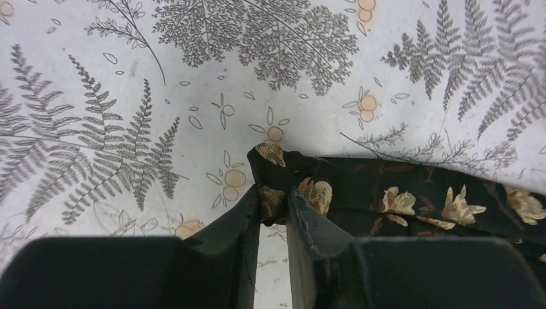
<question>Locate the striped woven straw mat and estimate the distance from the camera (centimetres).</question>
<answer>This photo doesn't show any striped woven straw mat.</answer>
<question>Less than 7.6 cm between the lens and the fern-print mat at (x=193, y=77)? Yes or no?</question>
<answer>no</answer>
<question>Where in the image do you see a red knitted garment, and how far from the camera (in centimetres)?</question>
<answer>I don't see any red knitted garment in this image.</answer>
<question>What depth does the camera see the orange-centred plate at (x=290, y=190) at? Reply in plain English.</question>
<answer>I can't spot any orange-centred plate.</answer>
